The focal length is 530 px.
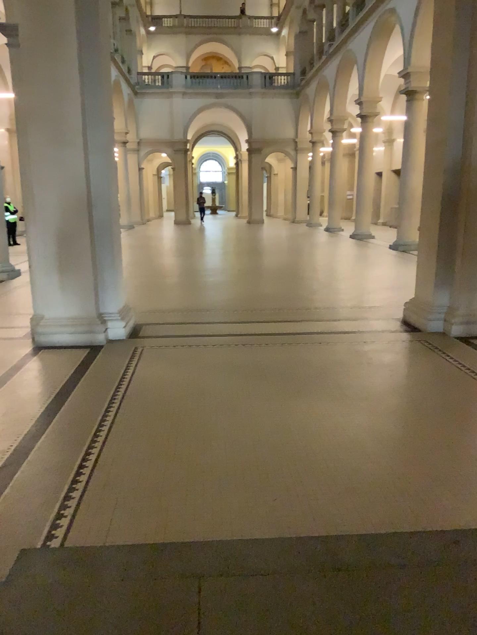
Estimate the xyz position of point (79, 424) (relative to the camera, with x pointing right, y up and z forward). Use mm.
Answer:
(-1057, -762, 3533)

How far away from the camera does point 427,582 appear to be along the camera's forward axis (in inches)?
82.5

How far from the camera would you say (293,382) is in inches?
170

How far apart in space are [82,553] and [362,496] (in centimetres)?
137

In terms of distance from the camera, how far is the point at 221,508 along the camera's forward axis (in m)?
2.59

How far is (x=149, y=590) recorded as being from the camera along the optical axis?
6.77ft

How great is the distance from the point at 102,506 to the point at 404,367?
2.95 m

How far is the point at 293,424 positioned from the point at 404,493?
3.20 feet

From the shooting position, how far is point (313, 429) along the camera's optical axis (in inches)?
136

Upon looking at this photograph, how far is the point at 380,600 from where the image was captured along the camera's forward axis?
2010mm

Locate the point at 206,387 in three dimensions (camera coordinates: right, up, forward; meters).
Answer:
(-0.25, -0.61, 4.22)

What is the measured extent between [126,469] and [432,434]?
1.90 meters

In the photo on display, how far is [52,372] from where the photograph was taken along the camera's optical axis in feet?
15.0

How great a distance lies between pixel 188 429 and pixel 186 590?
4.75ft

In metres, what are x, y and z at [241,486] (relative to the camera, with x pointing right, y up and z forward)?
(0.02, -0.93, 2.78)

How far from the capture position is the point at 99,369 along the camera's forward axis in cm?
463

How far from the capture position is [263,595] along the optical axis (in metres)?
2.03
